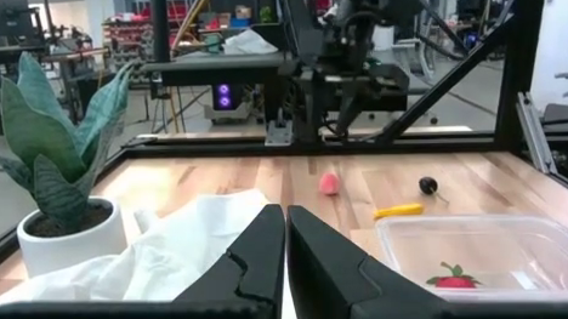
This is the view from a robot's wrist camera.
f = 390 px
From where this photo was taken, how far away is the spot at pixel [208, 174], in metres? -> ~0.680 metres
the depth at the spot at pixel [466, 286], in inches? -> ~14.1 inches
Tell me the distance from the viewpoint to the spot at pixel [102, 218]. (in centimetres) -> ~40.0 centimetres
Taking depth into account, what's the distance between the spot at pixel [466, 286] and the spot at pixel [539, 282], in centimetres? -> ~10.1 centimetres
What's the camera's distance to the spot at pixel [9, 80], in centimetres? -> ~27.0 centimetres
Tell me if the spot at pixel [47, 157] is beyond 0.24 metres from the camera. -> yes
